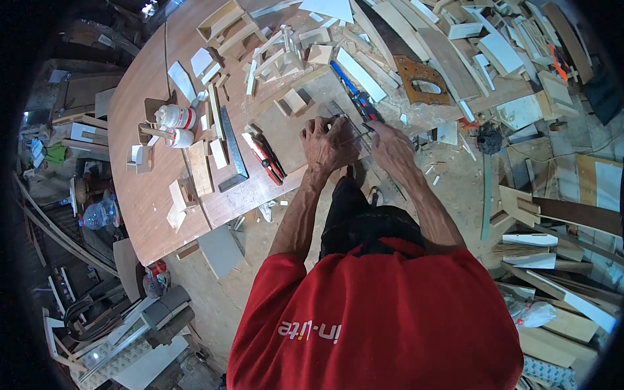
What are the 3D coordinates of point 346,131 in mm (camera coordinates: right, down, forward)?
(80, -150, 463)

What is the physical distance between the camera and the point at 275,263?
35.8cm

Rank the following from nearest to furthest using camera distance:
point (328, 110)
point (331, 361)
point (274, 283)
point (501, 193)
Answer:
point (331, 361)
point (274, 283)
point (328, 110)
point (501, 193)

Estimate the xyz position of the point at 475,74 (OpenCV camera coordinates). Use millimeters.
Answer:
(448, -348, 358)

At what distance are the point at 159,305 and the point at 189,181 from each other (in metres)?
1.991

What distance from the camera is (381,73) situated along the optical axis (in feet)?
1.439

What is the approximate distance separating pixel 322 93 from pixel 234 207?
0.416 meters

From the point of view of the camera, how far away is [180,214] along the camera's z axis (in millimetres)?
671

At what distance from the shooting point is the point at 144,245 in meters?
0.794

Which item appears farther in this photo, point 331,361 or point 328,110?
point 328,110

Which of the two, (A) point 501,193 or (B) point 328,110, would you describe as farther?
(A) point 501,193

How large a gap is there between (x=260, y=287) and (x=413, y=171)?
1.107 ft

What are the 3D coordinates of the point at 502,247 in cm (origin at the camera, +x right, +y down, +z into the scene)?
(151.2, 40.4, 104.7)

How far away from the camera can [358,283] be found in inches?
9.85

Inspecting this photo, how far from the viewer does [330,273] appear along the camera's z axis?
288mm

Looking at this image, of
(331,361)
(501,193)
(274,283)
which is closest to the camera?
(331,361)

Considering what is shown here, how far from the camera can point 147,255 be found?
80.7 centimetres

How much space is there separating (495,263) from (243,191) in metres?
1.838

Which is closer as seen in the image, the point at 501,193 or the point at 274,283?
the point at 274,283

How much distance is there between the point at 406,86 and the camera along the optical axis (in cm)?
39.6

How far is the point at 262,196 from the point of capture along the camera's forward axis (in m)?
0.572

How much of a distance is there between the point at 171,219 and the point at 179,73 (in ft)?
1.947

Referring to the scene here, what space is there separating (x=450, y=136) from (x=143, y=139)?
1609mm
